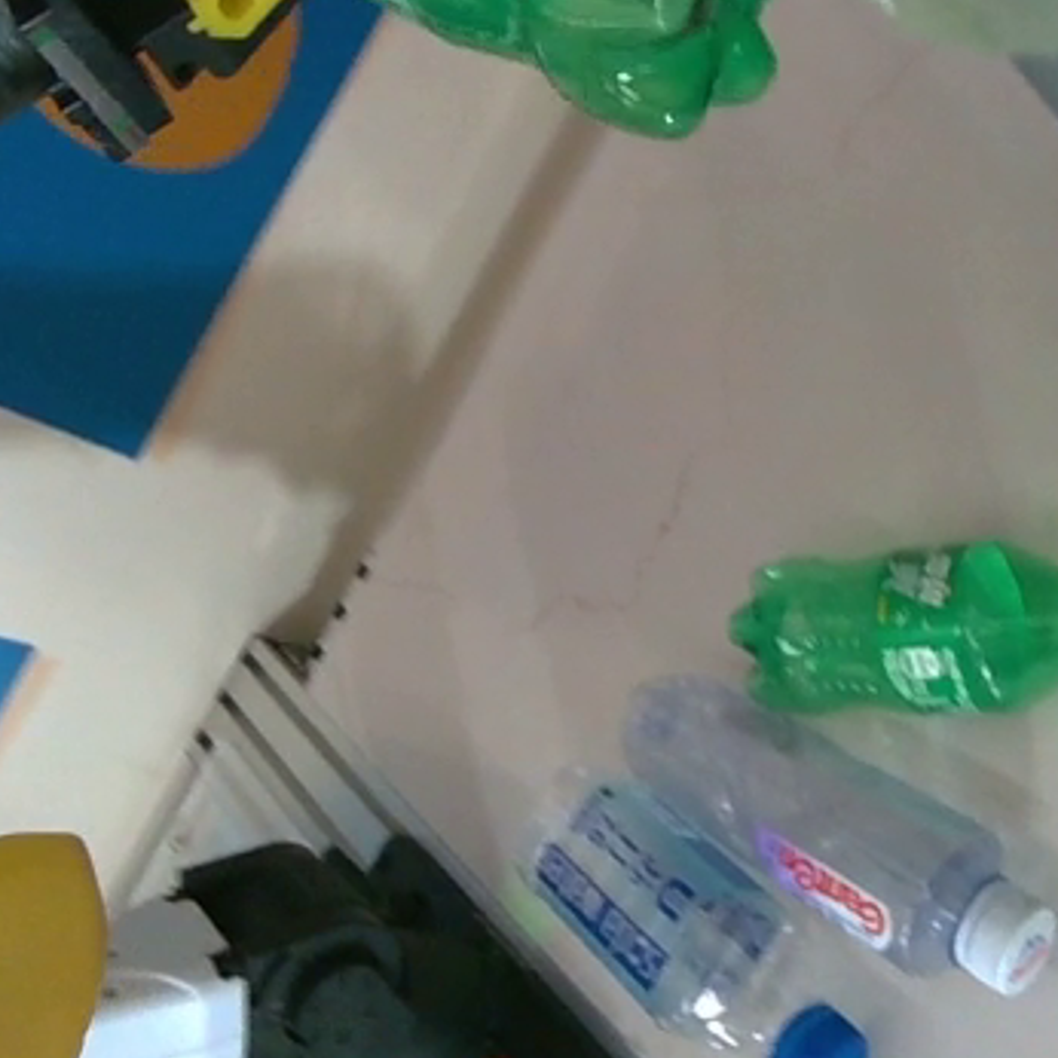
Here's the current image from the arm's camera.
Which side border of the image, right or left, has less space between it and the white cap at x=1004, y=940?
right
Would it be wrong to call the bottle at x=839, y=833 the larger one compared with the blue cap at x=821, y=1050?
no
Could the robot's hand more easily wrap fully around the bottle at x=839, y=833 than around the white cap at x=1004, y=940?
no
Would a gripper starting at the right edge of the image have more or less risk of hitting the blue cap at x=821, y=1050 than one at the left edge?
more
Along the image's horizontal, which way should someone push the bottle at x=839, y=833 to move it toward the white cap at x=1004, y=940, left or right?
right
